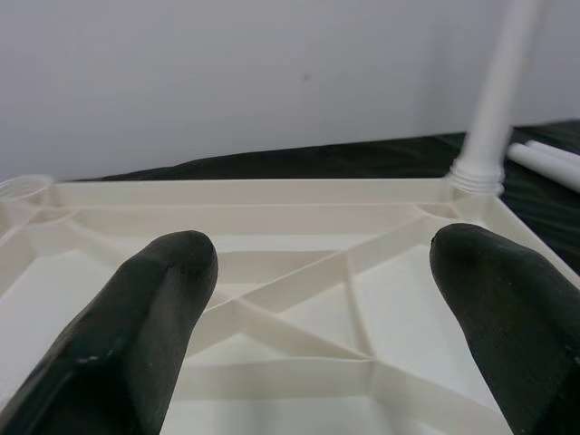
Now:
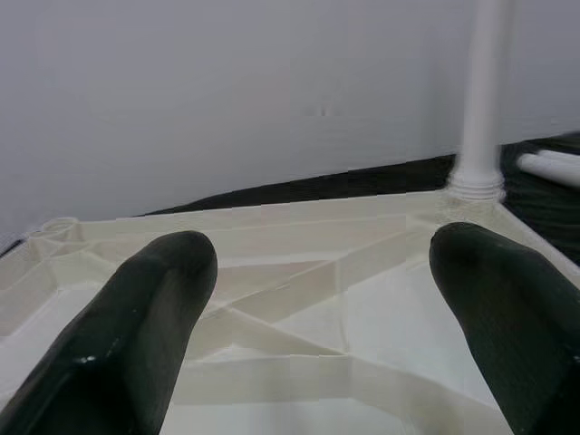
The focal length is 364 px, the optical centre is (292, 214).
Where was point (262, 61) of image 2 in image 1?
[263, 18]
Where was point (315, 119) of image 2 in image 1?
[314, 87]
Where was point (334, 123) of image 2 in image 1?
[333, 94]
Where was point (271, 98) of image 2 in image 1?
[270, 61]
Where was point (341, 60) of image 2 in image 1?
[347, 26]
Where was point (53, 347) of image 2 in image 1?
on the gripper
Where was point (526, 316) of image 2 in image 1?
on the gripper
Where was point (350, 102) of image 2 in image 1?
[351, 73]
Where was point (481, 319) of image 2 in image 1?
on the gripper
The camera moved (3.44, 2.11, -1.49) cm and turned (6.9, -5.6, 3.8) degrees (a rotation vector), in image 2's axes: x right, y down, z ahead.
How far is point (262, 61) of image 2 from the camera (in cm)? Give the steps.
Same point in image 1: (263, 18)
Lens distortion: small
Without the rotation = (263, 18) rotated by (-6.9, 5.6, -3.8) degrees = (288, 73)
Shift in x = 288 - 262 = 26 px
Pixels from centre = 288 - 292 = -4 px
Depth = (focal length * move right - pixels from centre * move ahead) / shift = (364 * 3.44 - (-4) * (-1.49)) / 26 = (1252.16 - 5.96) / 26 = 1246.2 / 26 = 47.9 cm
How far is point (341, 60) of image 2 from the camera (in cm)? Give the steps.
Same point in image 1: (347, 26)
Lens distortion: small
Without the rotation = (347, 26) rotated by (-6.9, 5.6, -3.8) degrees = (369, 72)
Shift in x = 369 - 341 = 28 px
Pixels from centre = 369 - 292 = 77 px
Depth = (focal length * move right - pixels from centre * move ahead) / shift = (364 * 3.44 - 77 * (-1.49)) / 28 = (1252.16 - (-114.73)) / 28 = 1366.89 / 28 = 48.8 cm
